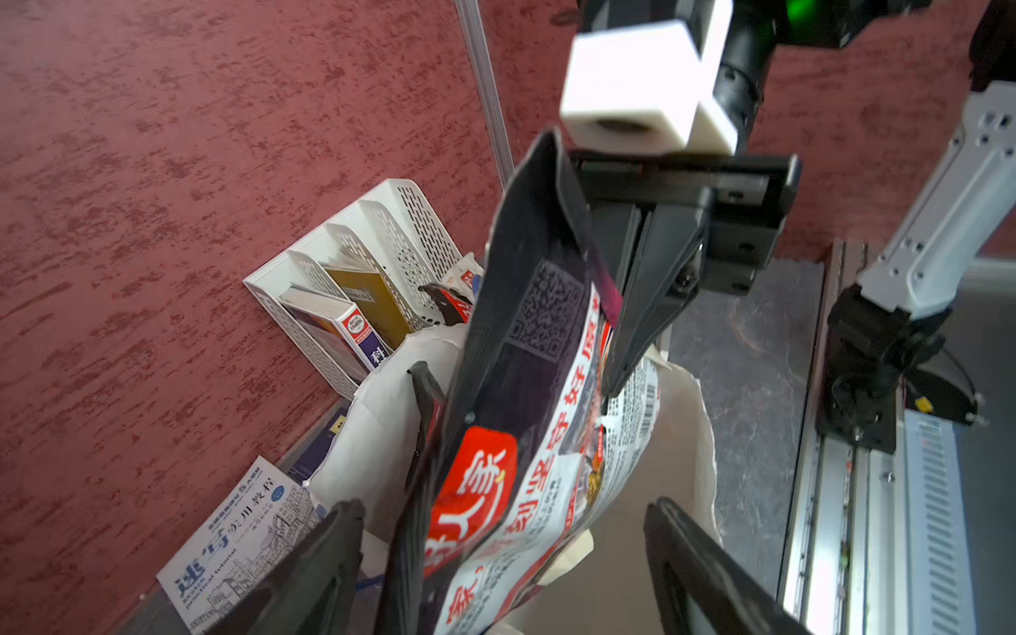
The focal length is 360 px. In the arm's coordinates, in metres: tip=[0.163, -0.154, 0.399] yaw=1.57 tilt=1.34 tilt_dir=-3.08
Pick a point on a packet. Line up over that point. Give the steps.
Packet: at (528, 417)
Spot straight below the gripper: (504, 517)
Gap right in the picture: about 0.012 m
Gap up in the picture: about 0.011 m
Picture right, in the arm's axes = (cos(yaw), sin(yaw)) = (cos(1.57), sin(1.57)) = (0.001, 1.000)
Picture up, in the arm's axes = (-sin(yaw), cos(yaw)) = (-1.000, 0.001)
Move = gap right * picture right + gap up * picture up = 0.012 * (0.001, 1.000) + 0.011 * (-1.000, 0.001) = (-0.011, 0.012) m
Goal = tip + move = (0.163, -0.154) + (-0.011, 0.012) = (0.152, -0.142) m
Length of the move = sqrt((-0.011)^2 + 0.012^2) = 0.016 m
Already lined up (within 0.02 m)? 0.016 < 0.02, so yes
